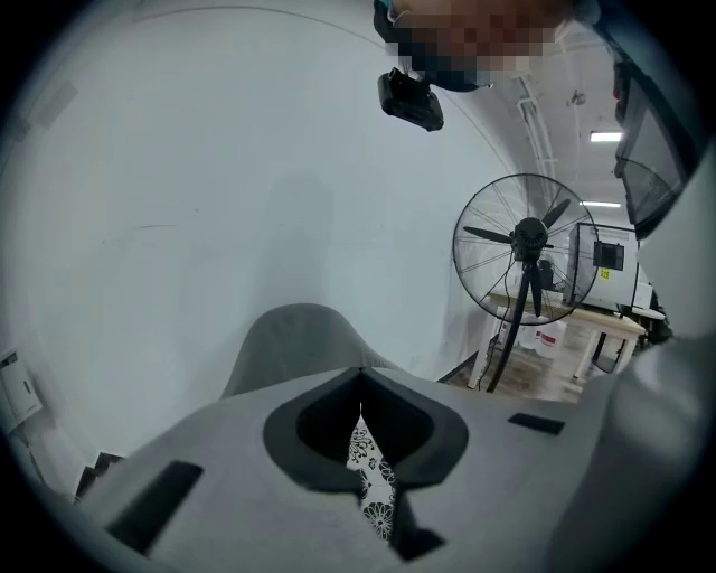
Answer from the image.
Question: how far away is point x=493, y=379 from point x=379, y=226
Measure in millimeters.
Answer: 928 millimeters.

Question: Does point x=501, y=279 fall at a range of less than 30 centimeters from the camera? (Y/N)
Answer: N.

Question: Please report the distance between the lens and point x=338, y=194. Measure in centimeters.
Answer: 51.8 centimeters.

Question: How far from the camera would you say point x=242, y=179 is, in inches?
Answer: 14.4 inches.

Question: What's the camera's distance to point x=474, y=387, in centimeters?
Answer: 111.4 centimeters.

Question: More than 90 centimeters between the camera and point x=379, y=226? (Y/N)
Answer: N.

